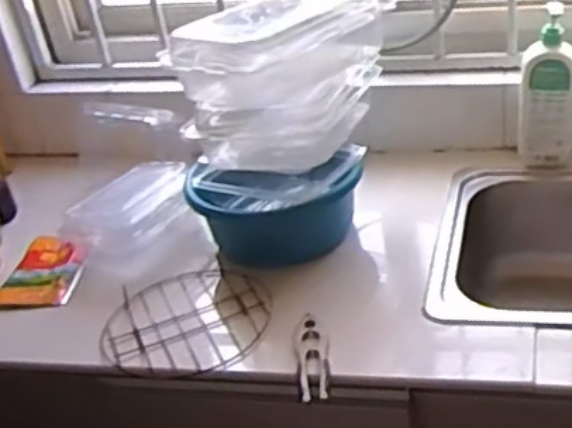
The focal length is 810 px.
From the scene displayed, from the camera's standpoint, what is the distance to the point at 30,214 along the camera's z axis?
60.69 inches

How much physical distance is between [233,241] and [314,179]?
0.19m

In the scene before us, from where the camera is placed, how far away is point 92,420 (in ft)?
4.18

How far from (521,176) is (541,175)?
35 millimetres

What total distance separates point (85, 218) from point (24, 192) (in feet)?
1.02

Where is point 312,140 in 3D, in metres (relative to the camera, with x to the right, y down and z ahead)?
(0.042, -0.112, 1.225)

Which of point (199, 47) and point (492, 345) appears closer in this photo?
point (199, 47)

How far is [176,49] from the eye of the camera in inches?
46.23

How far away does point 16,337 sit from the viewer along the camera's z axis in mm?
1280

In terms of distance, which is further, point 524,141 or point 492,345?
point 492,345

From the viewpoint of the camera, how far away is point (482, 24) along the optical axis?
1.39 metres

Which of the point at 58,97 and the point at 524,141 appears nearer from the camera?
the point at 524,141

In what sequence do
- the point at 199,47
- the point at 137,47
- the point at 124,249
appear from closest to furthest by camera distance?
the point at 199,47 < the point at 124,249 < the point at 137,47

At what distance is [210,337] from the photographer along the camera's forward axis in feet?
3.68

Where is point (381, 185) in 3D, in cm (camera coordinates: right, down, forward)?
(20.4, -6.1, 169.5)

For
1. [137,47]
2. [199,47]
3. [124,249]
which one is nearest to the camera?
[199,47]

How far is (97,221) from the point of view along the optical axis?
1.29 m

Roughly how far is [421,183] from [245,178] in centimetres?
48.5

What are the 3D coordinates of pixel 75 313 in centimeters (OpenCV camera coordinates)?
(-32.3, 15.5, 130.5)

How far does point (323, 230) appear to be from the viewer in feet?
3.96

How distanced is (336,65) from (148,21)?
25.72 inches

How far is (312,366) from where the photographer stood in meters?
1.01

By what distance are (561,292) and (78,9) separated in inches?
43.65
